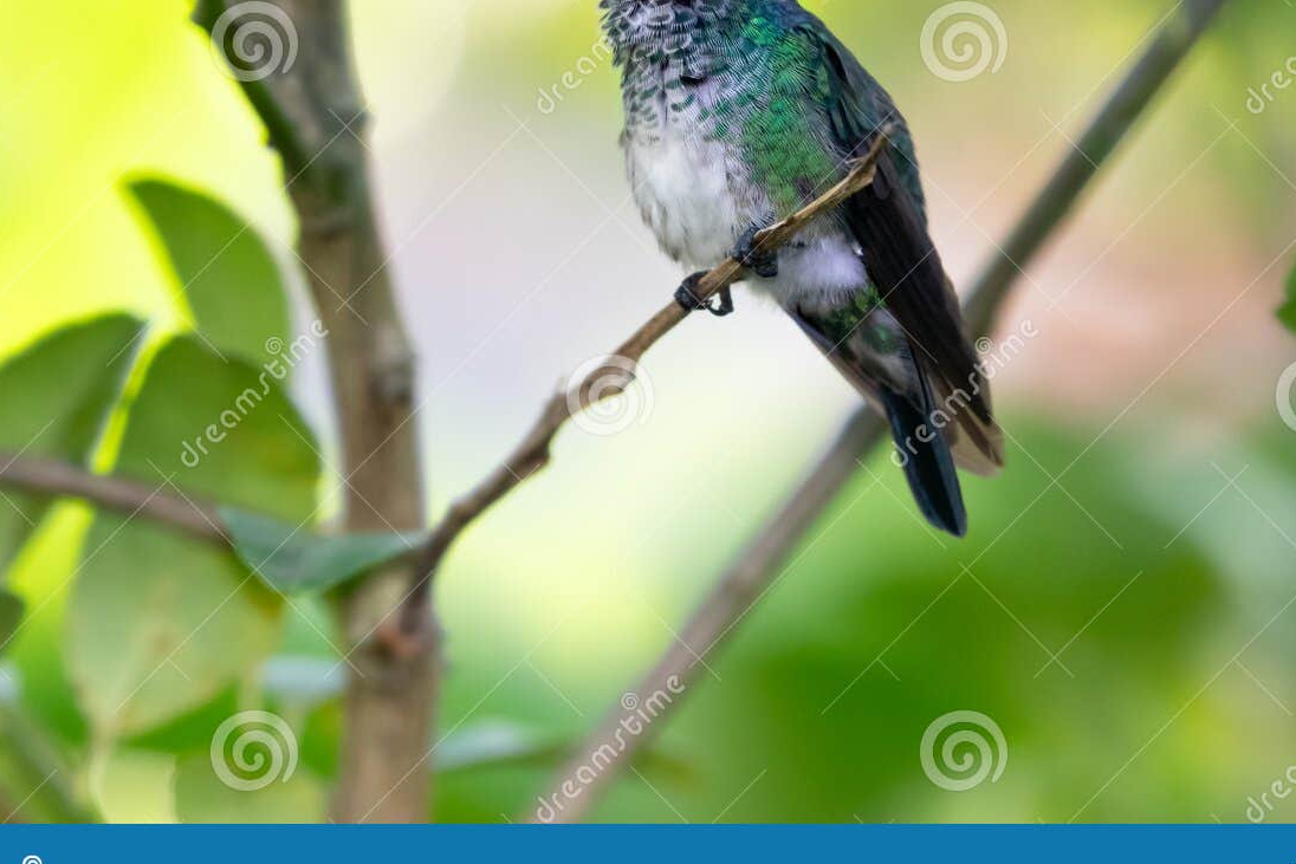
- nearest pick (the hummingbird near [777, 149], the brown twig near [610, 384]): The brown twig.
